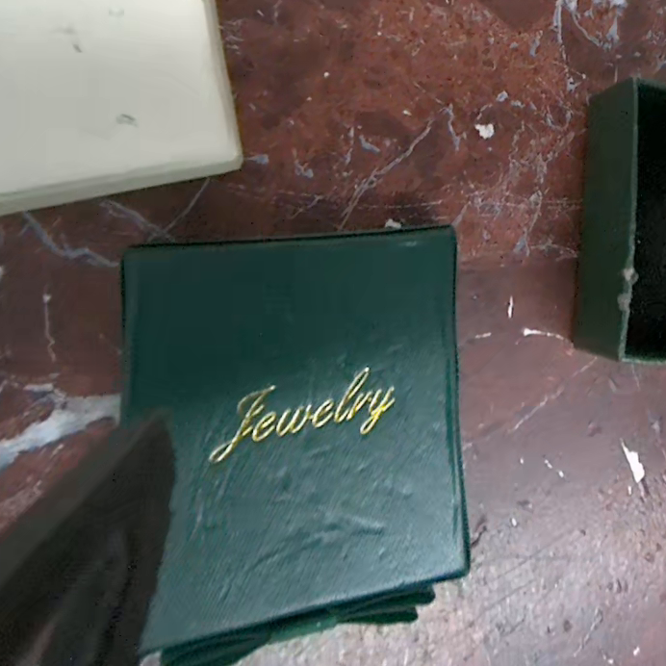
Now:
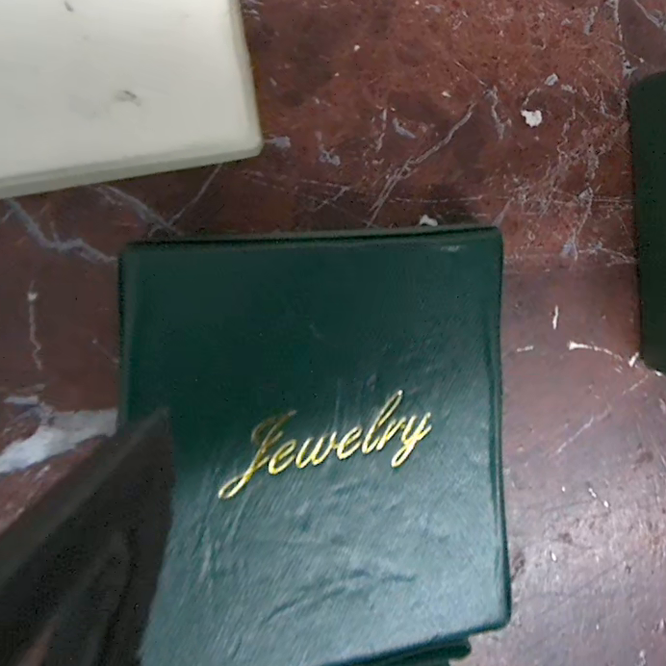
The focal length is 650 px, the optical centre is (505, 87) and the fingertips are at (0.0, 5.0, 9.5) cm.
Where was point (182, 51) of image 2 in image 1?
[172, 81]
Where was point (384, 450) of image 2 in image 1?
[353, 420]
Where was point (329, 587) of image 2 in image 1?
[308, 539]
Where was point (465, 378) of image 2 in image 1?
[424, 357]
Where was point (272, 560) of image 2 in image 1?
[257, 516]
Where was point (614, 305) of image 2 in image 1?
[564, 295]
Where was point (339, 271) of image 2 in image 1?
[311, 266]
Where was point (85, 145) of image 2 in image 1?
[91, 161]
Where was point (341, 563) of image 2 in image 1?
[317, 518]
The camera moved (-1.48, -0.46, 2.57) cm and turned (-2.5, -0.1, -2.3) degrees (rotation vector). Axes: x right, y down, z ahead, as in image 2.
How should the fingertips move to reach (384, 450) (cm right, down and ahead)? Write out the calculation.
Match in image 1: (353, 420)
Lens distortion: small
Without the rotation = (353, 420) rotated by (2.5, 0.1, 2.3) degrees = (345, 379)
Disparity in y = 379 − 450 = -71 px
Pixels from centre = 379 − 87 = 292 px
Depth = (focal length × move down − pixels from centre × move ahead) / disparity = (650 × (-0.46) − 292 × 2.57) / (-71) = (-299 − 750.44) / (-71) = -1049.44 / (-71) = 14.8 cm
Right of the camera ≈ -2.8 cm
Down from the camera ≈ 7.8 cm
From the fingertips = (right, down, depth) − fingertips = (-2.8, 7.8, 14.8) − (0.0, 5.0, 9.5) = (-2.8, 2.8, 5.3) cm
Between the fingers? no
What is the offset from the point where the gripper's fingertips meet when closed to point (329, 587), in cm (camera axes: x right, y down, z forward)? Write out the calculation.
Match in image 1: (308, 539)
Lens distortion: small
Without the rotation = (308, 539) rotated by (2.5, 0.1, 2.3) degrees = (298, 490)
Disparity in y = 490 − 587 = -97 px
Pixels from centre = 490 − 87 = 403 px
Depth = (focal length × move down − pixels from centre × move ahead) / disparity = (650 × (-0.46) − 403 × 2.57) / (-97) = (-299 − 1035.71) / (-97) = -1334.71 / (-97) = 13.8 cm
Right of the camera ≈ -3.7 cm
Down from the camera ≈ 10.0 cm
From the fingertips = (right, down, depth) − fingertips = (-3.7, 10.0, 13.8) − (0.0, 5.0, 9.5) = (-3.7, 5.0, 4.3) cm
Between the fingers? no
